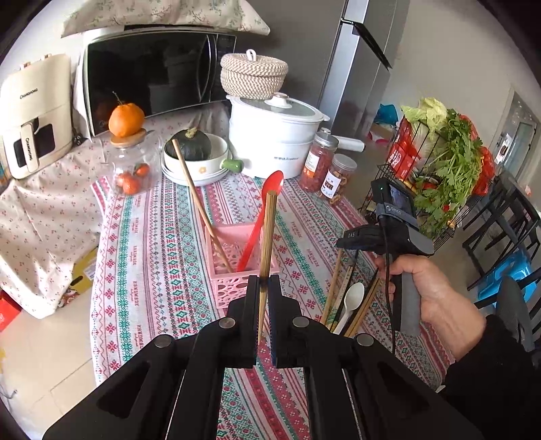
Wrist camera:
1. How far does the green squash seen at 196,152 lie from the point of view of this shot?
Close to 16.2 in.
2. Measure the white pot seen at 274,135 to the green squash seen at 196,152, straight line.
About 6.8 in, straight-line.
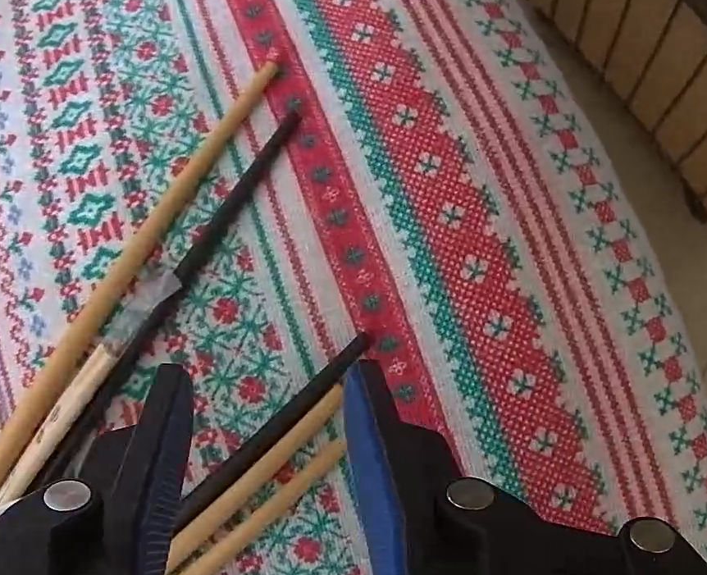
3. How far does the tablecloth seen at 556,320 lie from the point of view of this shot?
Close to 5.7 in.
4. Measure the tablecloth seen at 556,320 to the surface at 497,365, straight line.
About 0.7 in, straight-line.
